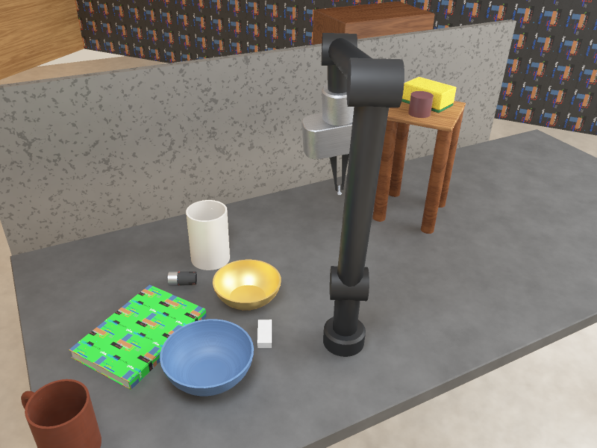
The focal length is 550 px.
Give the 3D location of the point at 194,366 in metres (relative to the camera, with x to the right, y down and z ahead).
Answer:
(-0.162, 0.222, 0.865)

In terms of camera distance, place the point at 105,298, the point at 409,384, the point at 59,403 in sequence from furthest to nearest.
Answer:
the point at 105,298 > the point at 409,384 > the point at 59,403

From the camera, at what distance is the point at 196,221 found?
1014mm

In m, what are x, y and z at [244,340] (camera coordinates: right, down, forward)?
(-0.085, 0.183, 0.868)

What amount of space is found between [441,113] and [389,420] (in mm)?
1129

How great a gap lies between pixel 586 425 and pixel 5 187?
186.5cm

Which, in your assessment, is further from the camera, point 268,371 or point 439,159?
point 439,159

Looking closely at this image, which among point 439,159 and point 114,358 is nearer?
point 114,358

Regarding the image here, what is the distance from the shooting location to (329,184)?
1367 millimetres

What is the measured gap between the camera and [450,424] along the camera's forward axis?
1826 millimetres

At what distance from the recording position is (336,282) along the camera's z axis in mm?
824

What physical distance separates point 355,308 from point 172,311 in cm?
31.8

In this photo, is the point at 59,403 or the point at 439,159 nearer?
the point at 59,403

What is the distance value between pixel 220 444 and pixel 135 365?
7.44 inches

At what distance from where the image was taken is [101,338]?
35.11 inches

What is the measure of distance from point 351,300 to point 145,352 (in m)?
0.332

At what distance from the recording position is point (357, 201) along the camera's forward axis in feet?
2.312

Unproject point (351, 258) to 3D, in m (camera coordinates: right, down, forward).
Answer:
(0.074, 0.049, 0.780)

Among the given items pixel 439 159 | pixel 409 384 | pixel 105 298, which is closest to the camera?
pixel 409 384

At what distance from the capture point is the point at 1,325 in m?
2.163

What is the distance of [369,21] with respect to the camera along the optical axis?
2118mm

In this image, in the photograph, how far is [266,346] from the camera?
2.969 feet

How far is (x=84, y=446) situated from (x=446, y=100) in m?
0.882
